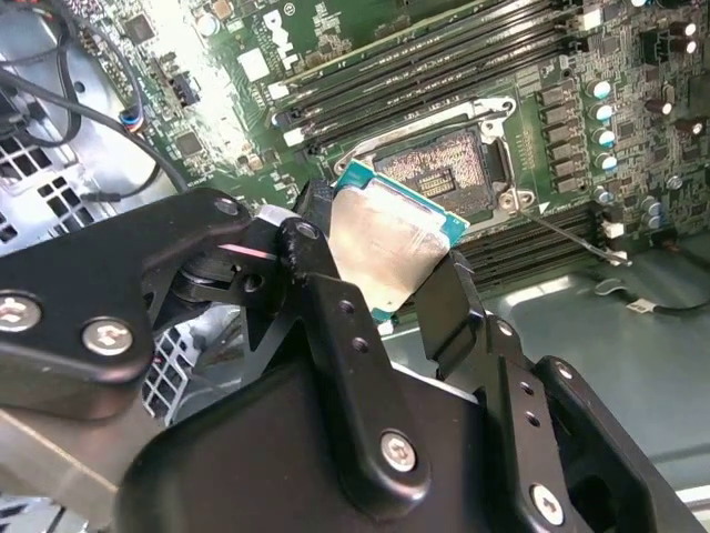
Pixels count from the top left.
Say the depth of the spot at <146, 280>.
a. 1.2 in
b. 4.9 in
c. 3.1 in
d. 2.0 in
c. 3.1 in
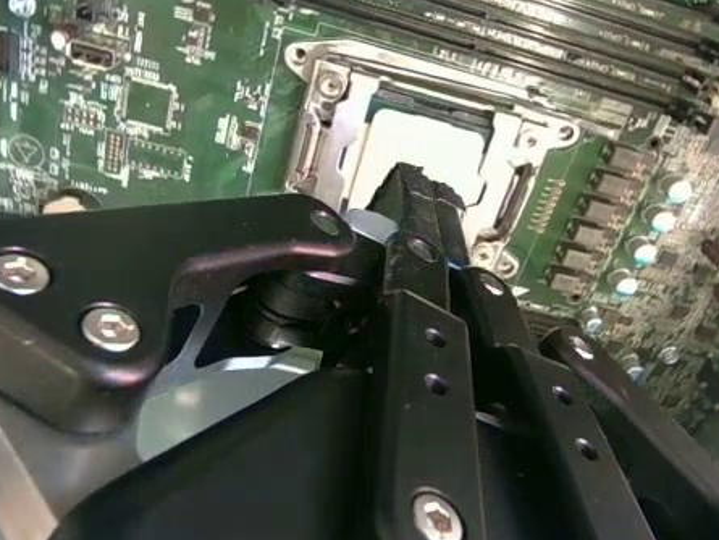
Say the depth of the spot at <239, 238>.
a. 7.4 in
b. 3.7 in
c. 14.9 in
b. 3.7 in
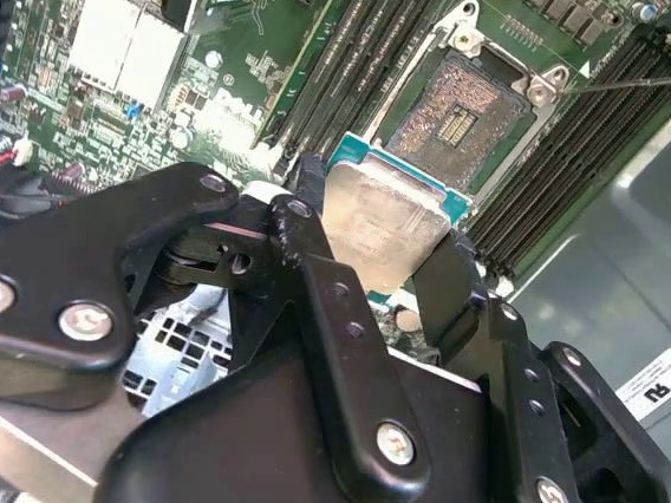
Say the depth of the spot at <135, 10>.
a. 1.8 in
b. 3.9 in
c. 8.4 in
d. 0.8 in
c. 8.4 in
